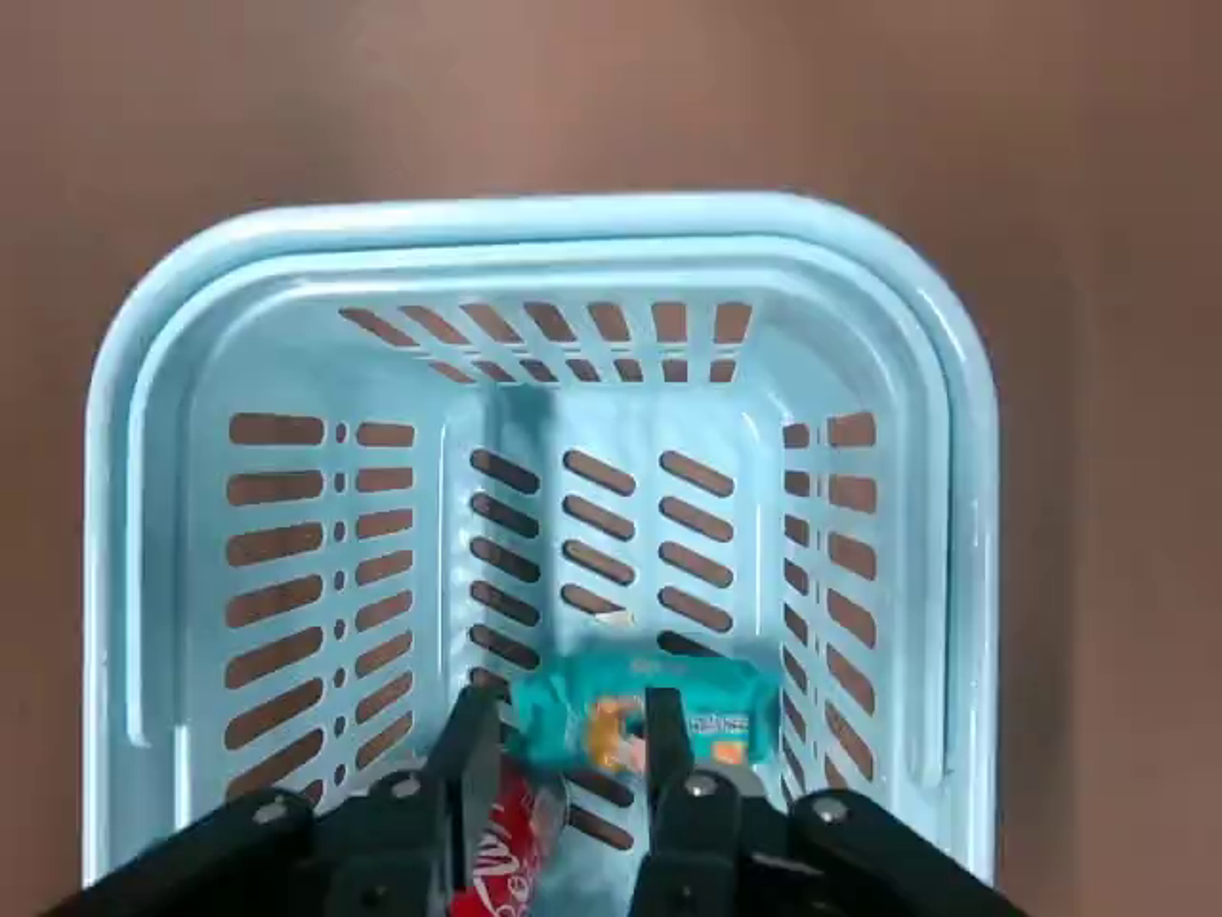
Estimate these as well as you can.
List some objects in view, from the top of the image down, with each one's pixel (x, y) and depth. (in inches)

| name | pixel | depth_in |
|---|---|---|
| light blue plastic basket | [350, 469] | 11.9 |
| teal snack package | [587, 709] | 13.3 |
| red soda can | [527, 816] | 12.4 |

